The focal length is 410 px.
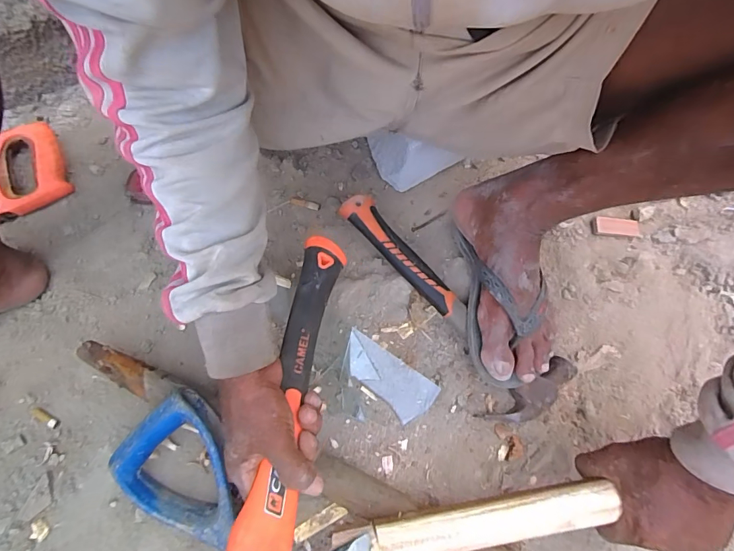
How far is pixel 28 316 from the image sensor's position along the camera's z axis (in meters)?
0.482

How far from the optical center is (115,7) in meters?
0.229

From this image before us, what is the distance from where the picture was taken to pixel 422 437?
47.5 centimetres

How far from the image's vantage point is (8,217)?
0.532 metres

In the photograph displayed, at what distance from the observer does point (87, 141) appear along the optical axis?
593 mm

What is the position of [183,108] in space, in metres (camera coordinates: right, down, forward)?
(-0.134, -0.122, 0.291)

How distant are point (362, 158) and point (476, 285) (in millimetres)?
258

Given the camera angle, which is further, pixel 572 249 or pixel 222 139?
pixel 572 249

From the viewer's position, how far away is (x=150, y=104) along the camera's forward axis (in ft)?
0.955

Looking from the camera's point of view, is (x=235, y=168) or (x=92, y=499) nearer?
(x=235, y=168)

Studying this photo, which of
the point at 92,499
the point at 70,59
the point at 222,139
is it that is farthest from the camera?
the point at 70,59

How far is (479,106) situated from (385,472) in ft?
1.257

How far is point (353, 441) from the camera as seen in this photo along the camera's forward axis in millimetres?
466

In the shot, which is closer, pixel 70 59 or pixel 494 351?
pixel 494 351

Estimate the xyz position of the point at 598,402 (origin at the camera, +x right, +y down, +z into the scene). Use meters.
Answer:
(0.271, 0.150, 0.519)

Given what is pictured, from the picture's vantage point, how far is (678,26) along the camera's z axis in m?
0.298

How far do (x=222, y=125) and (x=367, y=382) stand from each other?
320 millimetres

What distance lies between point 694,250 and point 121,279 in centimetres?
76.4

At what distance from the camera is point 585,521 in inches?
15.00

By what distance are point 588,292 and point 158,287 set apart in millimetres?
561

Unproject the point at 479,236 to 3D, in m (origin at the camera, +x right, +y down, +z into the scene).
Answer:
(0.127, -0.045, 0.492)

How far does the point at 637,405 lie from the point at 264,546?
0.451 meters

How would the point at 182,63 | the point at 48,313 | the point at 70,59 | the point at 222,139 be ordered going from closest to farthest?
the point at 182,63, the point at 222,139, the point at 48,313, the point at 70,59
